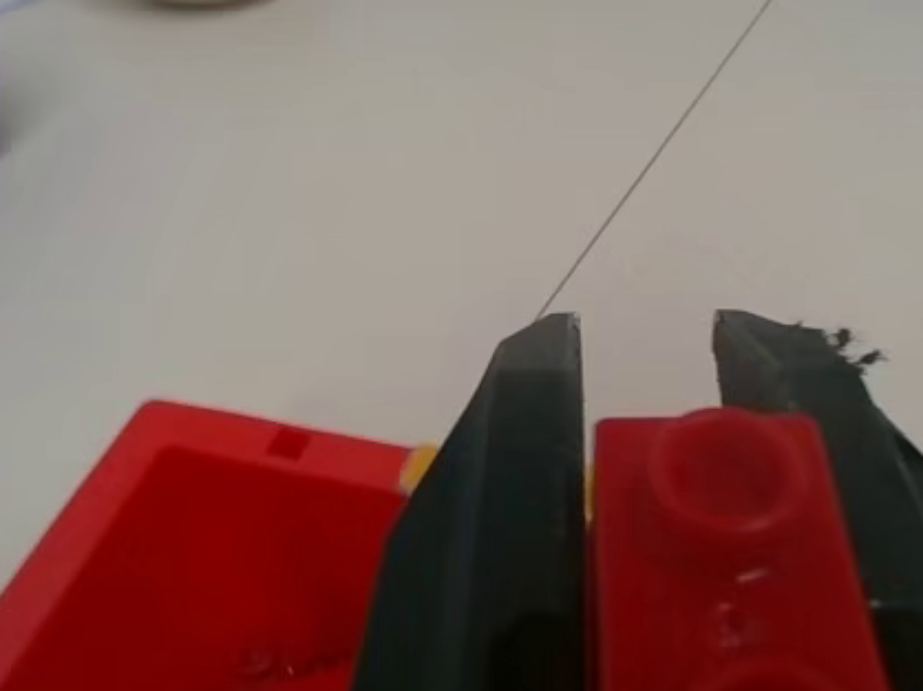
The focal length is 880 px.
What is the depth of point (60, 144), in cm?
39.7
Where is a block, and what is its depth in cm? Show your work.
Pixel: (751, 621)
Edges: (592, 600), (862, 596)
Apparent size = √((862 − 592)² + (600 − 596)²) = 270 px
Physical size ≈ 1.8 cm
Depth = focal length × physical size ÷ apparent size = 880 × 1.8 ÷ 270 = 5.9 cm
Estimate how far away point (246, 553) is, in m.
0.184
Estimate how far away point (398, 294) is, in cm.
32.3
